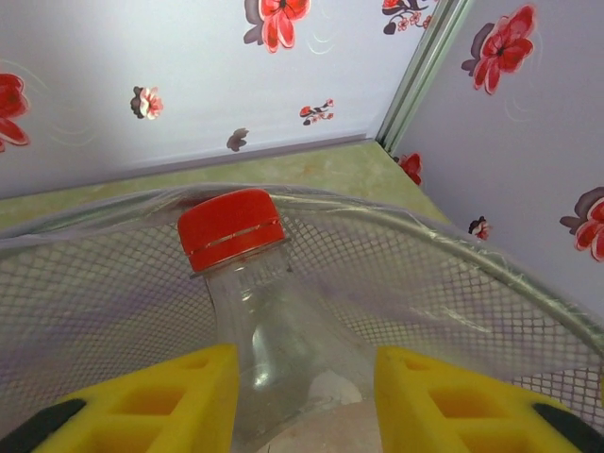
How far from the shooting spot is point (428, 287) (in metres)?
0.147

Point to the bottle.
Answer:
[255,311]

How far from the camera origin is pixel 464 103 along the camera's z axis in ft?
1.951

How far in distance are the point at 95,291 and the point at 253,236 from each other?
0.060 meters

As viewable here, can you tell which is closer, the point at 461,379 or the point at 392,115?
the point at 461,379

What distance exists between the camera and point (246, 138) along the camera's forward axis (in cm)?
56.6

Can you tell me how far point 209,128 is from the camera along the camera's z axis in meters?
0.519

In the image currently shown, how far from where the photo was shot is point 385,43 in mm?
564

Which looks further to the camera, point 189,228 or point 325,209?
point 325,209

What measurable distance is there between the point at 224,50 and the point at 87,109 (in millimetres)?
171

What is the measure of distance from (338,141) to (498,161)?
0.265 m

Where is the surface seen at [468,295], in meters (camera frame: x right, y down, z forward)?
(0.063, 0.027, 0.140)

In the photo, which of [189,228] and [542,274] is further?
[542,274]

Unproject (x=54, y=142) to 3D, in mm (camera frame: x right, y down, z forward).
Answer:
(-286, -96, 423)

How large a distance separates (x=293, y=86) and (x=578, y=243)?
1.487 feet

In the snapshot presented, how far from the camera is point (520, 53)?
0.508 m

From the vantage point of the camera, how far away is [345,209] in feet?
0.454

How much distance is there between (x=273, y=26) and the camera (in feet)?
1.491
